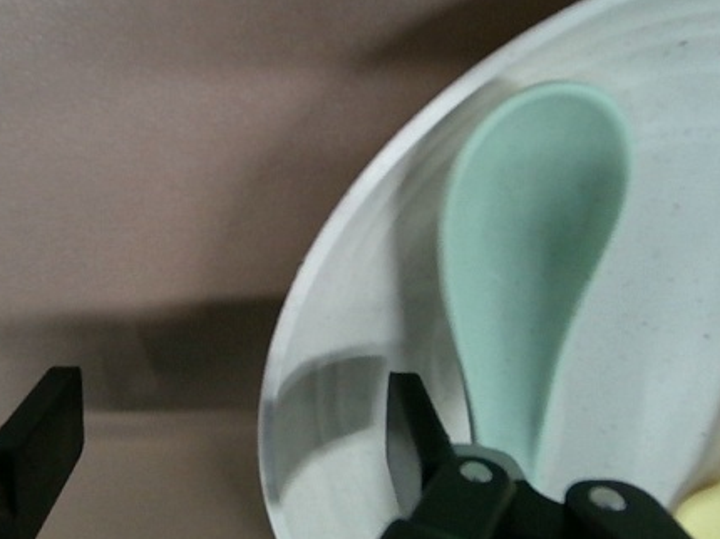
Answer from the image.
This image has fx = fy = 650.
Operator: When adding a border on one side to centre the plate near column 695, row 42, which side gets the border, right or left?
Robot: Right.
Operator: Which way does the plate near column 695, row 42 travel if it's shoved inward, toward the photo's middle, right or left?
Robot: Left.
